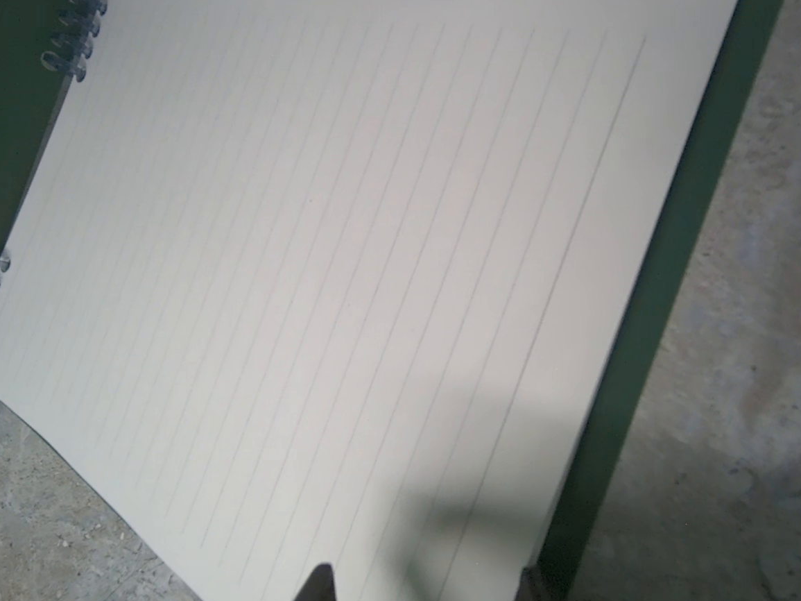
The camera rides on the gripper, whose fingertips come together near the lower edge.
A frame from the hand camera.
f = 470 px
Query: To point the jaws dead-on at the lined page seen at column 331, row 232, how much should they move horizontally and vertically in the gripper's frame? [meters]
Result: Left: 0.027 m, then up: 0.049 m.
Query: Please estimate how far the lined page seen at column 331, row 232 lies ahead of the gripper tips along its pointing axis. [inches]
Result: 2.9 in.
